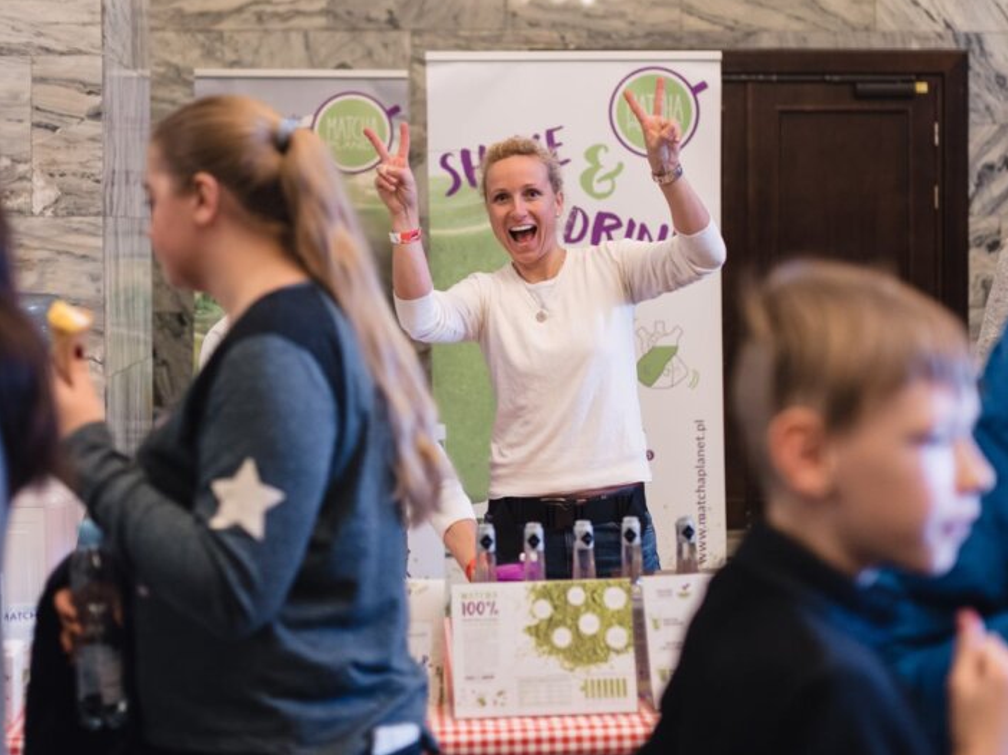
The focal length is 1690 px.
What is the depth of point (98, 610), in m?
1.978
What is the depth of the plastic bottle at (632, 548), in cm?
335.9
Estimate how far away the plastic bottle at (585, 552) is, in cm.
332.6
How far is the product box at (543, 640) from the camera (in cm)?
301.6
